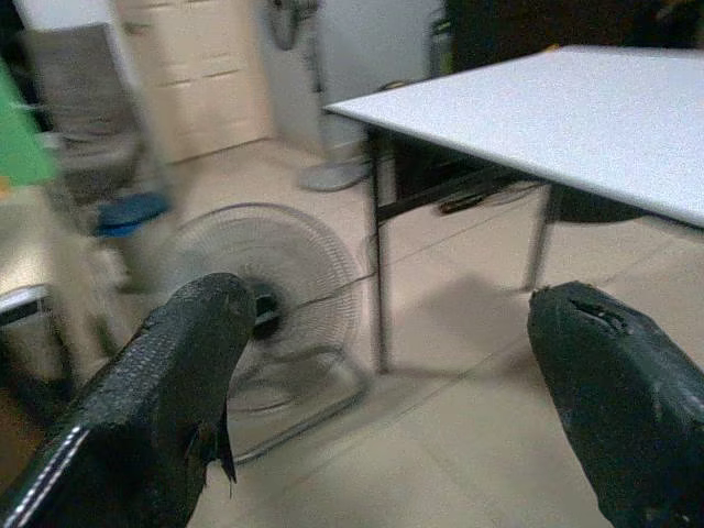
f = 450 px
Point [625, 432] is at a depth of 6.9 cm.
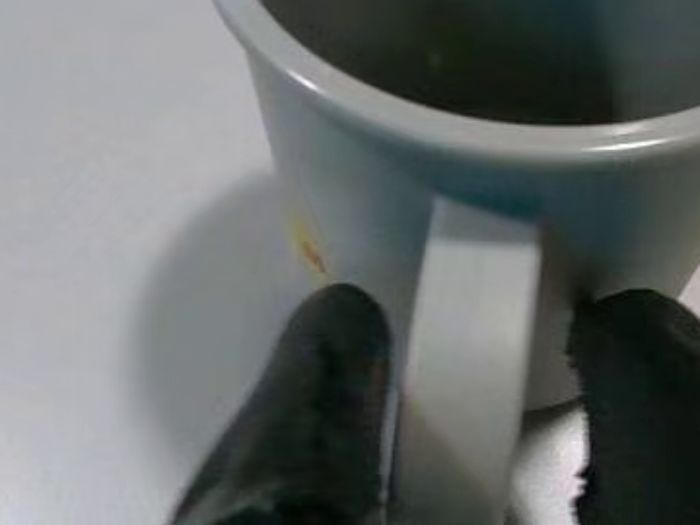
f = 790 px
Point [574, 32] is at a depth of 15.5 cm.
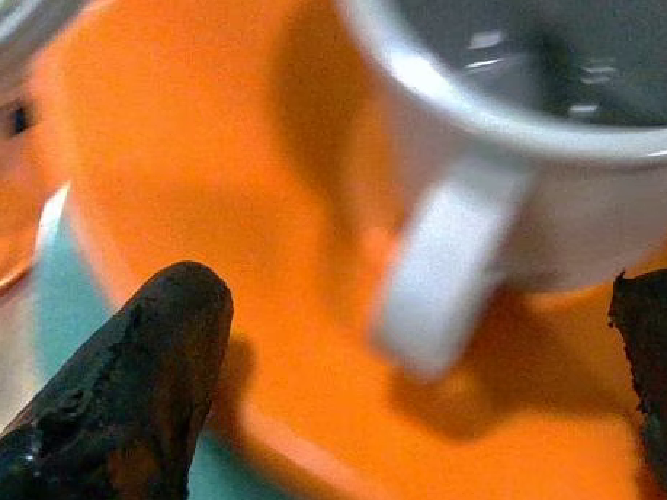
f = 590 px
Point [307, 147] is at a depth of 14.3 cm.
